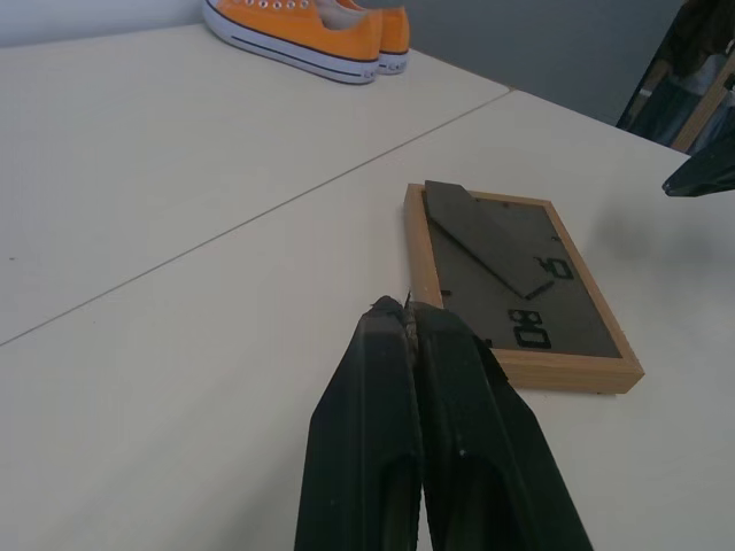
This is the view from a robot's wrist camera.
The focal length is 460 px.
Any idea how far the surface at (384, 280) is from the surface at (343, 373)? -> Close to 21.1cm.
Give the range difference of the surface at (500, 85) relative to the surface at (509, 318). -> The surface at (500, 85) sits 38.7cm further back.
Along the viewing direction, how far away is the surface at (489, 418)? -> 6.2cm.
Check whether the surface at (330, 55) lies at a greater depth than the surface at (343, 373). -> Yes
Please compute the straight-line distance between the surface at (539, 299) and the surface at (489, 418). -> Somewhere around 20.9cm.
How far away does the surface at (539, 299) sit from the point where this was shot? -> It's about 25.5cm away.
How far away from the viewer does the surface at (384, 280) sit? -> Around 28.2cm.
